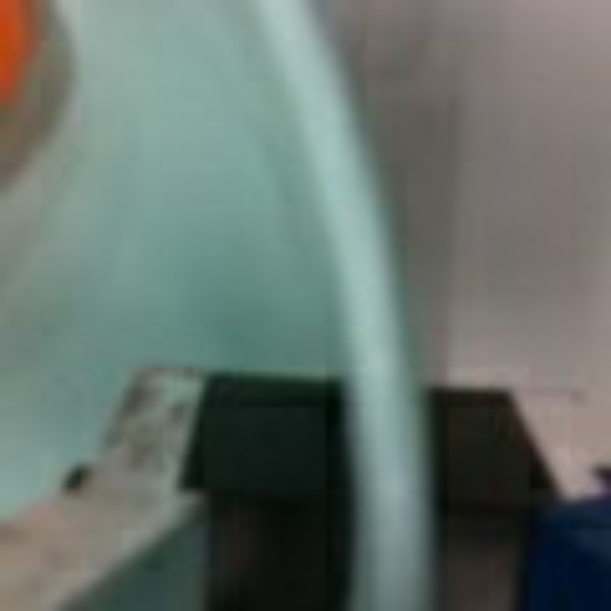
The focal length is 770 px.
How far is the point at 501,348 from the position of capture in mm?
254

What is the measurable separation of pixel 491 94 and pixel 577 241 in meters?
0.05

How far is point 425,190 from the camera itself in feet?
0.79

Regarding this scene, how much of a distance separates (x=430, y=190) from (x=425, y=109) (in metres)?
0.03

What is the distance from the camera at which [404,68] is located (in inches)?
9.09

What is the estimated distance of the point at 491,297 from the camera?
24.9 cm

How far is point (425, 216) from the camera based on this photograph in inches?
9.65

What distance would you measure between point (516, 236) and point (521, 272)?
0.01m

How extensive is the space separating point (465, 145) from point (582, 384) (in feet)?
0.28

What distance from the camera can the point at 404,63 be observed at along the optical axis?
230mm

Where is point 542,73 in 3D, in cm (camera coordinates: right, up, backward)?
(6.1, 7.4, -22.1)

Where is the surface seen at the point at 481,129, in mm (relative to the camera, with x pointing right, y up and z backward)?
(46, 61, -231)

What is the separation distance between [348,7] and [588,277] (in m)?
0.11

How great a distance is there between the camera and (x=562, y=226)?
235 millimetres

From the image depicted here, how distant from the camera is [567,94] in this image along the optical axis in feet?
0.72

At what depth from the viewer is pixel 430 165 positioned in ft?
0.78

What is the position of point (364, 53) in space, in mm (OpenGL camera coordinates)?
(11, 84, -232)
